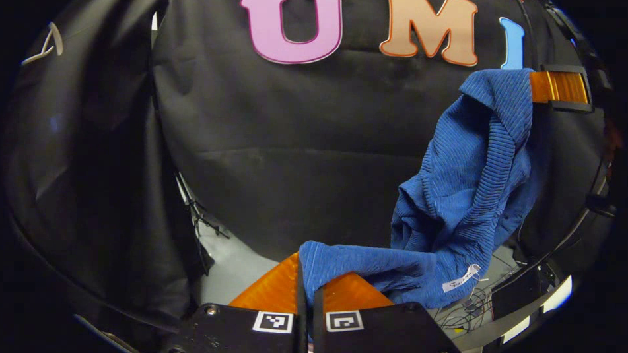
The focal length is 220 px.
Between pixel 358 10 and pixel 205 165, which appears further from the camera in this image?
pixel 205 165

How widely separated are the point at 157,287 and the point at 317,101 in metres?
0.985

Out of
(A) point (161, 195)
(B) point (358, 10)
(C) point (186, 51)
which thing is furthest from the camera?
(A) point (161, 195)

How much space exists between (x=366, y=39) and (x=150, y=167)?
0.803 metres

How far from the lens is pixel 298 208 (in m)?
0.697

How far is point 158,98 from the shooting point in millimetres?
547

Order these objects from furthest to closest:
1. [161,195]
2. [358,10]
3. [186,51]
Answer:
[161,195] > [186,51] > [358,10]

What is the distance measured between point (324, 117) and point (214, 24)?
1.585ft

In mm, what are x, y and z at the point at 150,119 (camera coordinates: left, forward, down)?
(572, 548, -217)

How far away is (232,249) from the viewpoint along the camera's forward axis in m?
0.893

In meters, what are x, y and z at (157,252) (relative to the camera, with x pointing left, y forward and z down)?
(0.579, 0.582, 0.335)

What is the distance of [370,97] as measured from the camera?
0.512 m

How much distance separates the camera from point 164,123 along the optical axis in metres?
0.587

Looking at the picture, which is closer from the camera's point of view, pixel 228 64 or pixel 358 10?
pixel 358 10

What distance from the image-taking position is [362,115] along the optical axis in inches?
21.19

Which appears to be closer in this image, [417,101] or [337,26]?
[337,26]

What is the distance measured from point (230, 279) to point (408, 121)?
0.977 meters

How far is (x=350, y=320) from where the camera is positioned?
69 mm

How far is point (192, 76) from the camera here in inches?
20.49

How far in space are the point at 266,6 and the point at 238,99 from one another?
1.081ft

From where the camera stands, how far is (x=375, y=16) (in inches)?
14.88

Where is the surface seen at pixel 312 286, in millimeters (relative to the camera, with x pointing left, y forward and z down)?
(1, 106, 71)

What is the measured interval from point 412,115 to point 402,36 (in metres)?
0.257
